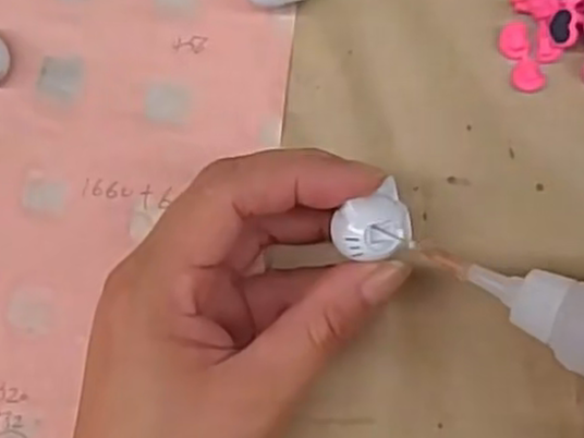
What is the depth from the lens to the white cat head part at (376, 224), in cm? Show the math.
Edges: (335, 248), (407, 207)
True size across the line of sight ~ 2.5 cm
Size in the image = sqrt((407 - 335)**2 + (248 - 207)**2) = 83 px
Focal length ~ 790 px
Depth = focal length * true size / size in the image = 790 * 2.5 / 83 = 23.8 cm
